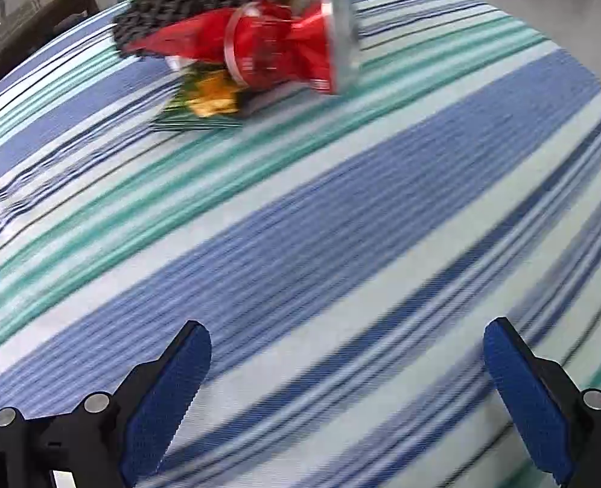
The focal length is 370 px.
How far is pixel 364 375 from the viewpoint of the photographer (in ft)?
0.395

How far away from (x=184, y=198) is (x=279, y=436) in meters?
0.115

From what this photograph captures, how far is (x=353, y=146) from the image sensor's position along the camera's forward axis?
0.180 meters

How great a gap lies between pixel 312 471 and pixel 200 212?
119 mm

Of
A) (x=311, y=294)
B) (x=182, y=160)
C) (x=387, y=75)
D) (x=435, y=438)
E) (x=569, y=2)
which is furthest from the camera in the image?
(x=569, y=2)

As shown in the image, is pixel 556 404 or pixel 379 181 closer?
pixel 556 404

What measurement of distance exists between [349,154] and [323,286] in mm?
71

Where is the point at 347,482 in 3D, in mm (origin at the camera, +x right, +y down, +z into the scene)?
(12, 77, 101)

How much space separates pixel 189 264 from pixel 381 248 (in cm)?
8.0

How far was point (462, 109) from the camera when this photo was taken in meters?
0.190

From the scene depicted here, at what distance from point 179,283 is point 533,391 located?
0.132m

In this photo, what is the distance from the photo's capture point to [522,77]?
20.7 cm

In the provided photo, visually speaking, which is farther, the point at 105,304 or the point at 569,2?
the point at 569,2

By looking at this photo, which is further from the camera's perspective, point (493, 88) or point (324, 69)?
point (493, 88)

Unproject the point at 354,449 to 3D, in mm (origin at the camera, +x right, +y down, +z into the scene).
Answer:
(16, 67, 107)

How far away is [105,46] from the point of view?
0.972 feet

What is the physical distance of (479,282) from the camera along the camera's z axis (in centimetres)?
13.3

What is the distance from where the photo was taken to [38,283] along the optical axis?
0.511ft

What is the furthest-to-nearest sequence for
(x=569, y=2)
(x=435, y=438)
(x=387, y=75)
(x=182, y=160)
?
(x=569, y=2), (x=387, y=75), (x=182, y=160), (x=435, y=438)

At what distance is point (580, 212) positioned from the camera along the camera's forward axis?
0.144m

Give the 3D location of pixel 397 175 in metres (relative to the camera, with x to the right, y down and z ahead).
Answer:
(0.045, -0.032, 0.166)

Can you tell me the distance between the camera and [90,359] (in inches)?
5.23

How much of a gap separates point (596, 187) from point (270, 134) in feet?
0.595
